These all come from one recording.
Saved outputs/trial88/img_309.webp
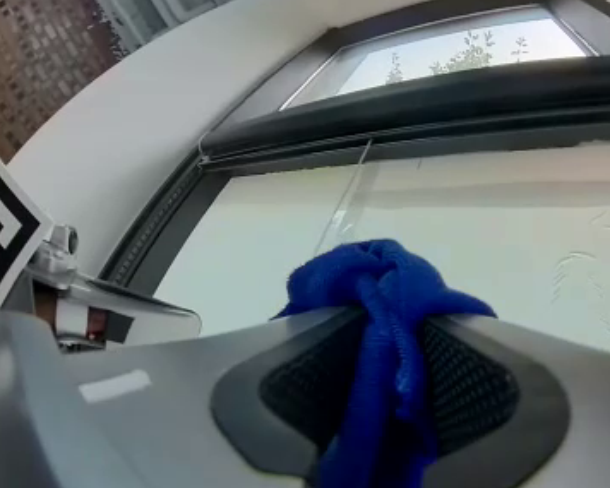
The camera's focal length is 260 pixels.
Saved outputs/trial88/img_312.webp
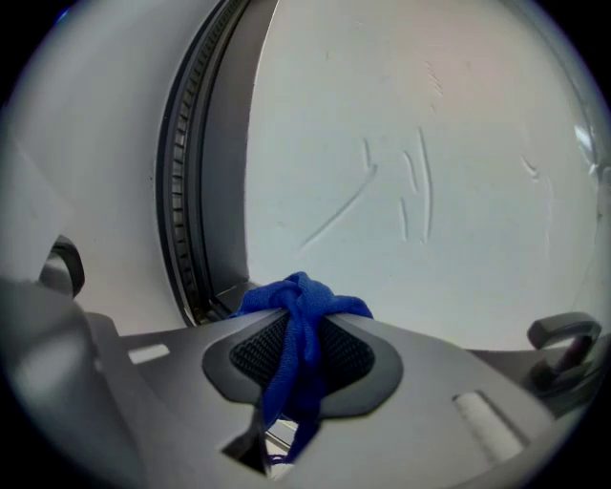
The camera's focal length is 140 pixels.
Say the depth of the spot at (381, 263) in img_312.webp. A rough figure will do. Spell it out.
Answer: ten centimetres
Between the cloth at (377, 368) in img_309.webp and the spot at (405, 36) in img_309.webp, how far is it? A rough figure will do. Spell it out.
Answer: one hundred seventeen centimetres
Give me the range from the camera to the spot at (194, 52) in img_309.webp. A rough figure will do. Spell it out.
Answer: sixty centimetres
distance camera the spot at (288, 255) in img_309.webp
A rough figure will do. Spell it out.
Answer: thirty-nine centimetres
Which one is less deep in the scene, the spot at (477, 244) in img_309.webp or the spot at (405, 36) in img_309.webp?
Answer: the spot at (477, 244) in img_309.webp
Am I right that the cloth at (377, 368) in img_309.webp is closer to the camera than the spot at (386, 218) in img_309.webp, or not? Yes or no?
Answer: yes
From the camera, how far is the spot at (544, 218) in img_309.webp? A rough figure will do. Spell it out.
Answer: nineteen centimetres
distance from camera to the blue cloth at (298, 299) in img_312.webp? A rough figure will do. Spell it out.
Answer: ten centimetres
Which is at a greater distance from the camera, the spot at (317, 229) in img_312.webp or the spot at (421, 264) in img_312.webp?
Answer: the spot at (317, 229) in img_312.webp
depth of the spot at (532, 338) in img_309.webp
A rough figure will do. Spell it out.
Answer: six centimetres
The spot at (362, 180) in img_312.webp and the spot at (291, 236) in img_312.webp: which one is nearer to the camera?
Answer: the spot at (362, 180) in img_312.webp
